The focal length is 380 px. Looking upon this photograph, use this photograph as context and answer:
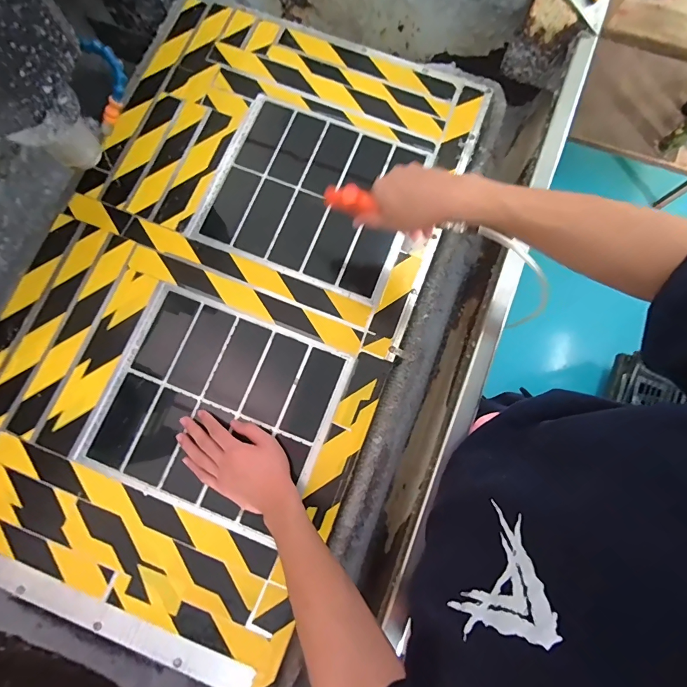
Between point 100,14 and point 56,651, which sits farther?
point 100,14

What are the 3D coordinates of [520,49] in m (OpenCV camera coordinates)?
(0.314, -0.520, 0.678)

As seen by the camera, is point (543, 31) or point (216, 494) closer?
point (216, 494)

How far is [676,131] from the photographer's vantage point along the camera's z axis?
4.407 feet

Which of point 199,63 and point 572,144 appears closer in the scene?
point 199,63

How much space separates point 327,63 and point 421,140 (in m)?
0.23

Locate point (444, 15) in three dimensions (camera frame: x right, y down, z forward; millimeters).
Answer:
(214, -694, 811)

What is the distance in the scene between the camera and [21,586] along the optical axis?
0.52 metres

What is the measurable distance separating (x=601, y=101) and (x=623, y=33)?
14.96 inches

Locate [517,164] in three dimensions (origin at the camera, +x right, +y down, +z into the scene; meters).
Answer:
(0.382, -0.395, 0.844)

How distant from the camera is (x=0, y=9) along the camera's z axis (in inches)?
12.78

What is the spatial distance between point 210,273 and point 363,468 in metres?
0.38

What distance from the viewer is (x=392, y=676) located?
32.9cm

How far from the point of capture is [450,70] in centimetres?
70.2

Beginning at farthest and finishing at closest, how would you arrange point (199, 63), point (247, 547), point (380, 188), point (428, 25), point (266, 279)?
point (428, 25)
point (199, 63)
point (266, 279)
point (247, 547)
point (380, 188)

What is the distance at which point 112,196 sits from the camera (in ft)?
2.06

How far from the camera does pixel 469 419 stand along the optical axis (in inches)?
19.27

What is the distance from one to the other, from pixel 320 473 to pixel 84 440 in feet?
1.14

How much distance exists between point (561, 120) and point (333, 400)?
54.6 centimetres

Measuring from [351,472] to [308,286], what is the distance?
289 mm

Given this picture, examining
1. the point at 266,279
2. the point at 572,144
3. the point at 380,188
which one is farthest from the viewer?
the point at 572,144

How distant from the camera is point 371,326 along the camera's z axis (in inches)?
23.27

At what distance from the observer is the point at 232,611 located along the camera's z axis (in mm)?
520
